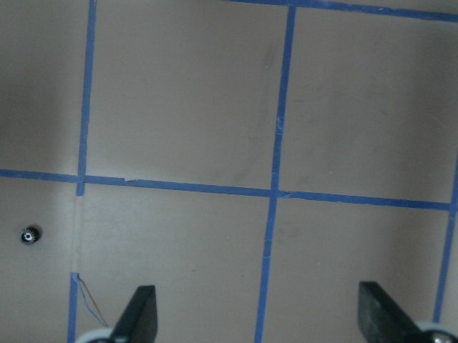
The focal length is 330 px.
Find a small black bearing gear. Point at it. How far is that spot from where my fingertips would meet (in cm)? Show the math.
Where the fingertips would meet: at (254, 291), depth ~ 16.0 cm
Small black bearing gear: at (31, 235), depth ~ 42.4 cm
Forward = object depth - fingertip depth = 42.4 - 16.0 = 26.4 cm
Right of the fingertips ~ -26.6 cm
Down from the fingertips ~ 2.4 cm
Straight-line distance = sqrt(forward**2 + right**2 + down**2) = sqrt(26.4**2 + (-26.6)**2 + 2.4**2) = 37.6 cm
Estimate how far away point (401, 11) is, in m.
0.416
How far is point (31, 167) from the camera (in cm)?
42.3
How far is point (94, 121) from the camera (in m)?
0.419
